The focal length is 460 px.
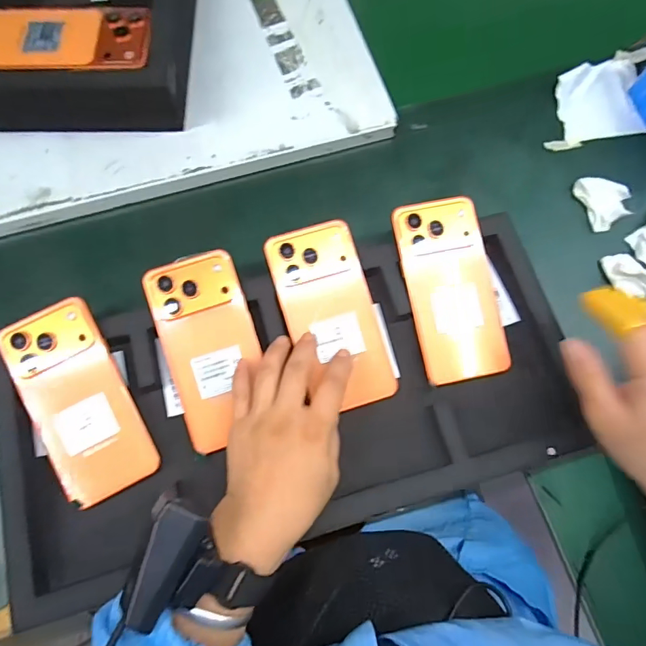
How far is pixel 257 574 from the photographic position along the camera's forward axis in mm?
295

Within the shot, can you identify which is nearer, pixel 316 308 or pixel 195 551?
pixel 195 551

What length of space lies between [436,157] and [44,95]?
38.9cm

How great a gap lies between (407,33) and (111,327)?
55.2 cm

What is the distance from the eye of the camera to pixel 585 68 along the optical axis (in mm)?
509

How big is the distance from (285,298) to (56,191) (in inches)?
10.20

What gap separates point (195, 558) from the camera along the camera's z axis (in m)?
0.28

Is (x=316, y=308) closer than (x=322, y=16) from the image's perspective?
Yes

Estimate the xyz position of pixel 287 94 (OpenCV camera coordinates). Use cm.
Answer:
(-3.8, -24.2, 48.8)

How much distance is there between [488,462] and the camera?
0.38 m

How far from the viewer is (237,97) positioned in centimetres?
48.7

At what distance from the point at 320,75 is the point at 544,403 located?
40.1 cm

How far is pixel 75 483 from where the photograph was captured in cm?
36.6

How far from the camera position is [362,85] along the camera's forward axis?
49.1 centimetres

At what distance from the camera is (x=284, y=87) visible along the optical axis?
49.1 cm

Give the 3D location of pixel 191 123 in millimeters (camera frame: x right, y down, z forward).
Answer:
(-136, -207, 477)

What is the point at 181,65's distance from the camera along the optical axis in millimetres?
473

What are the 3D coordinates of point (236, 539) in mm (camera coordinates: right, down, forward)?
(-56, 141, 299)

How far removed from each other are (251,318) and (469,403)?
0.20m

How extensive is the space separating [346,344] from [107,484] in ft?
0.74

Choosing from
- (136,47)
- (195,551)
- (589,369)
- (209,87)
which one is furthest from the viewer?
(209,87)

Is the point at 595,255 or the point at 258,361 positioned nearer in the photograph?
the point at 258,361

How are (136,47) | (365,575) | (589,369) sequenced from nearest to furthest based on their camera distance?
(589,369), (365,575), (136,47)
